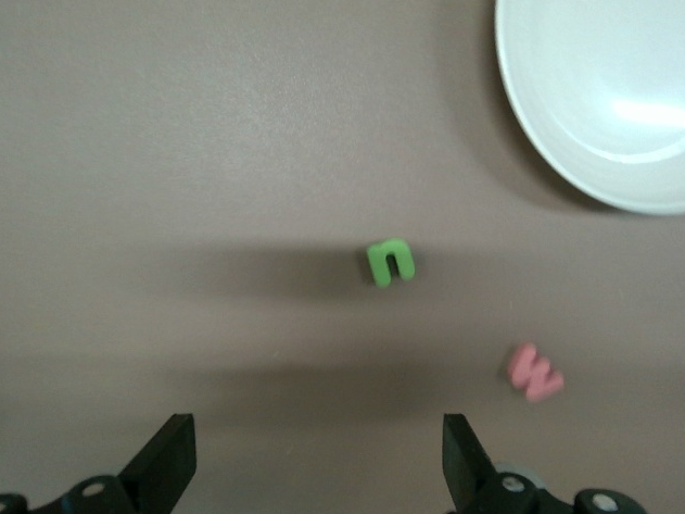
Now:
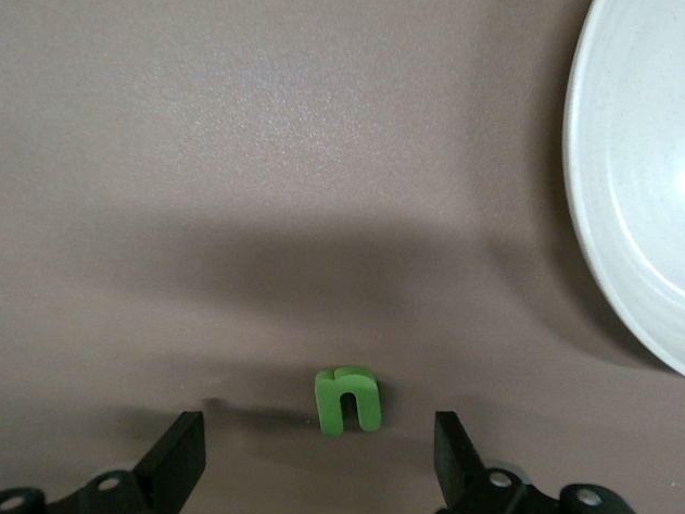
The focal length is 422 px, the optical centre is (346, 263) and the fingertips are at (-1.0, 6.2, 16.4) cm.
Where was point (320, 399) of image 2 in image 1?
[373, 258]
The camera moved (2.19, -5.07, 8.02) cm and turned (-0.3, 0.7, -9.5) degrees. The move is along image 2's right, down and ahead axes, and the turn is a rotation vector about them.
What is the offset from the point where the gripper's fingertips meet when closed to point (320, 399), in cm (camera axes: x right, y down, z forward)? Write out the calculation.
In image 1: (373, 258)
Lens distortion: small
Corrected for the turn = (373, 258) rotated by (0.3, -0.7, 9.5) degrees = (368, 260)
Disparity in y = 260 - 399 = -139 px
Pixels from centre = 260 - 263 = -3 px
Depth = (focal length * move down - pixels from centre * move ahead) / disparity = (422 * (-5.07) - (-3) * 8.02) / (-139) = (-2139.54 - (-24.06)) / (-139) = -2115.48 / (-139) = 15.2 cm
Right of the camera = (x - centre x) * depth / focal length = (320 - 346) * 15.2 / 422 = -0.9 cm
Down from the camera = (y - centre y) * depth / focal length = (399 - 263) * 15.2 / 422 = 4.9 cm
From the fingertips = (right, down, depth) - fingertips = (-0.9, 4.9, 15.2) - (-1.0, 6.2, 16.4) = (0.1, -1.3, -1.2) cm
Between the fingers? maybe
